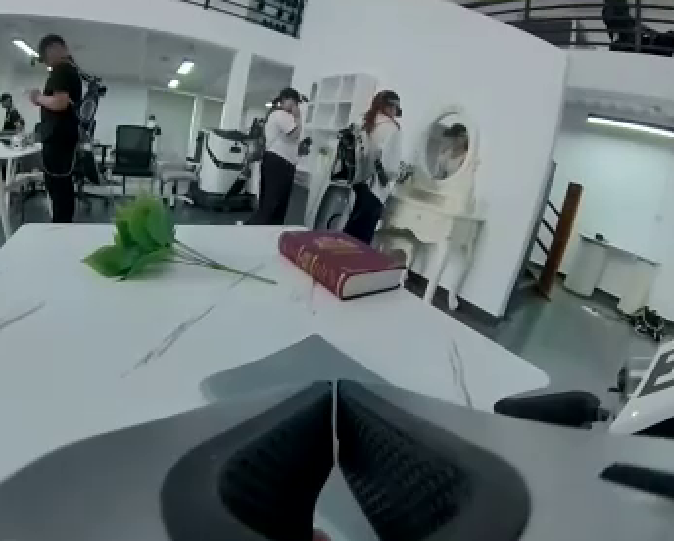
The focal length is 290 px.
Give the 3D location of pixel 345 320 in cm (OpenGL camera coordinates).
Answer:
(1.3, -7.2, -42.9)

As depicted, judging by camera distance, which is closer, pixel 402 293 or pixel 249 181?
pixel 402 293

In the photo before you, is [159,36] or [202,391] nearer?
[202,391]

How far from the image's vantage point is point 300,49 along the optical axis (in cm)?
371.2

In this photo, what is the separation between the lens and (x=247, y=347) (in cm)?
33.2

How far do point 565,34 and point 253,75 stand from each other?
15.269 ft

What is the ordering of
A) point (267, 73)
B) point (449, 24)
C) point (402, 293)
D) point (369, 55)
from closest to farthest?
point (402, 293) → point (449, 24) → point (369, 55) → point (267, 73)

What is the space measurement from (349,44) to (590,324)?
416.3 centimetres

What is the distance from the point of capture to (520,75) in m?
1.740

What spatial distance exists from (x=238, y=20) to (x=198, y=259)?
4.763m

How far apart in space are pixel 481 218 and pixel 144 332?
2274 millimetres

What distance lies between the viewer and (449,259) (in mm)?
2387

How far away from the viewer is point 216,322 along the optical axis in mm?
361

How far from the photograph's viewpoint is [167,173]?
135.21 inches

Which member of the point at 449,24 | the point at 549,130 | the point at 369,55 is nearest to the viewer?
the point at 549,130

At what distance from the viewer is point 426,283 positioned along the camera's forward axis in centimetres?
257.8

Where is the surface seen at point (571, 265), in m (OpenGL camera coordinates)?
(3.152, -0.013, -3.430)

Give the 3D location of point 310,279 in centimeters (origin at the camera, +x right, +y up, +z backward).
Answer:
(-4.8, -1.6, -53.3)

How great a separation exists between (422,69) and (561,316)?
2826mm

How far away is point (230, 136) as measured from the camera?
344.0cm

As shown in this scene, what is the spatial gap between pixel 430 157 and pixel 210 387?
8.536 feet

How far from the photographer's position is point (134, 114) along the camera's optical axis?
13.274 feet
